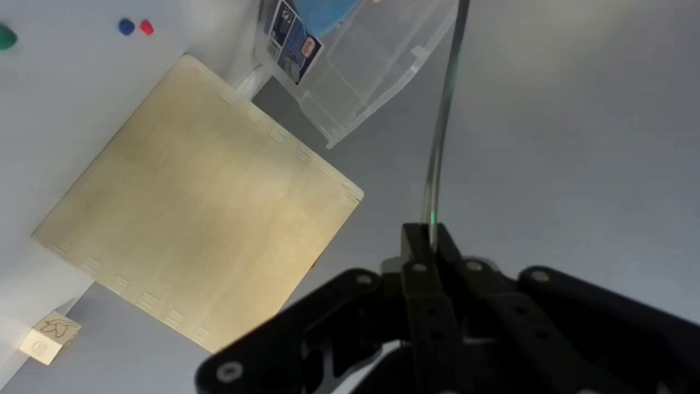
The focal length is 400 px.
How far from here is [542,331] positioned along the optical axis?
0.090 m

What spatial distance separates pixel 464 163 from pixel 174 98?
477mm

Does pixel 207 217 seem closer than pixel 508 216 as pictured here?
Yes

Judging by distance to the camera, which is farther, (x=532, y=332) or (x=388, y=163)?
(x=388, y=163)

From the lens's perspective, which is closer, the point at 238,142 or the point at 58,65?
the point at 58,65

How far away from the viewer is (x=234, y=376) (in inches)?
3.29

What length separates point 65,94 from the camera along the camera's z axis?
0.536 ft

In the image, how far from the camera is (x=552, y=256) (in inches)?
24.61

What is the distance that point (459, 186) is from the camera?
24.52 inches

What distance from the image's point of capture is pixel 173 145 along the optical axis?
24.2 centimetres

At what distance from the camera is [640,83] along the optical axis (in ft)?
2.115

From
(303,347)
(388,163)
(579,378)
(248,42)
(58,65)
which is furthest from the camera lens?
(388,163)

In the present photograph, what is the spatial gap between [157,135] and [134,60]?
0.182ft

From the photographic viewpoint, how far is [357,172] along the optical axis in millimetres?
576

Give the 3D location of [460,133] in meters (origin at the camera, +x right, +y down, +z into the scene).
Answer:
(0.168, -0.103, 0.628)

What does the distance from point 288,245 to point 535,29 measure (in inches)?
23.23

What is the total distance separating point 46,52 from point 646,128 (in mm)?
761

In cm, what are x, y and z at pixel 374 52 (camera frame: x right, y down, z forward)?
(1.4, -9.5, 25.9)

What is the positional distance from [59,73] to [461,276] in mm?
162

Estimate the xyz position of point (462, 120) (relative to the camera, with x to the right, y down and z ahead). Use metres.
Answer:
(0.172, -0.124, 0.631)

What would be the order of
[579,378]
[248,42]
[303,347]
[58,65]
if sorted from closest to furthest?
[579,378] → [303,347] → [58,65] → [248,42]

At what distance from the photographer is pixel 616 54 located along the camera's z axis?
25.43 inches

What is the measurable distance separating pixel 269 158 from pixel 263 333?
0.170m
